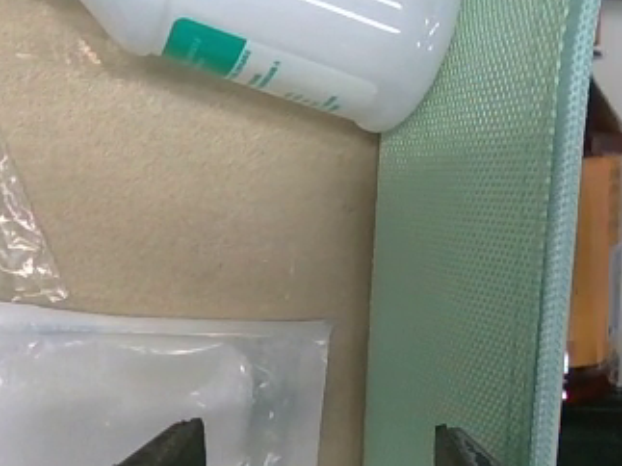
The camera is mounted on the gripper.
> pixel (480, 131) further than 300 millimetres from cam
(yes/no)
No.
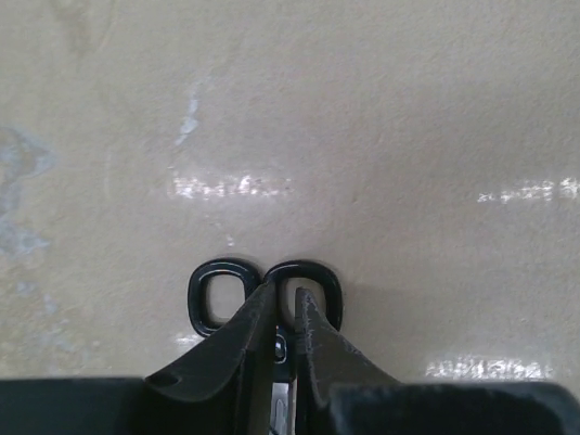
> pixel (506, 183) further than 240 millimetres from cam
(yes/no)
No.
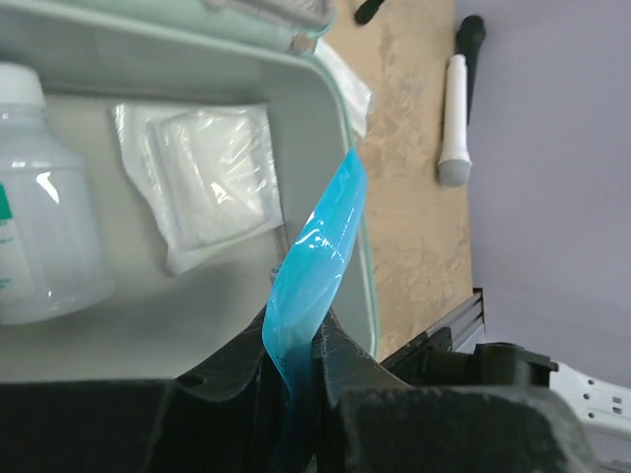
> pixel (213, 52) further than 140 millimetres from cam
(yes/no)
Yes.
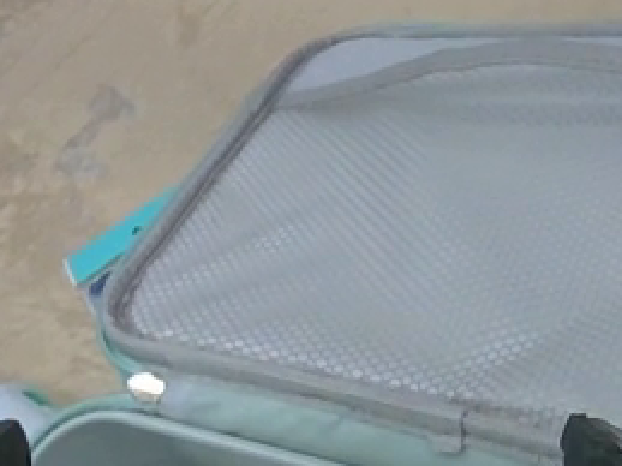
> pixel (524, 296) further than 200 millimetres from cam
(yes/no)
Yes.
